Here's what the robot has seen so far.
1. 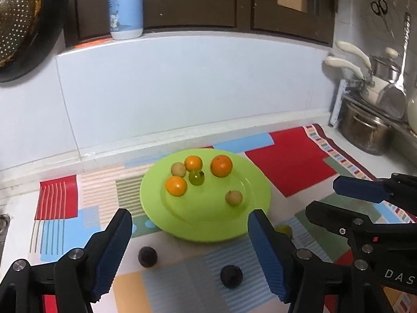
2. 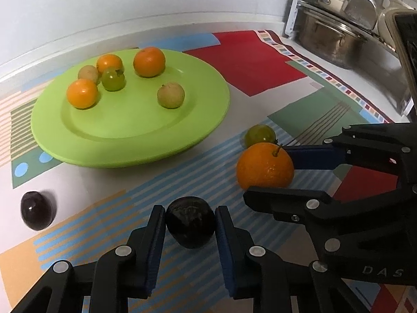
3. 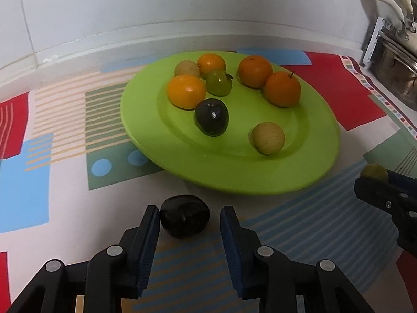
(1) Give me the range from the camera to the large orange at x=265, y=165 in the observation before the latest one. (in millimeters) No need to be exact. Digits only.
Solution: 125
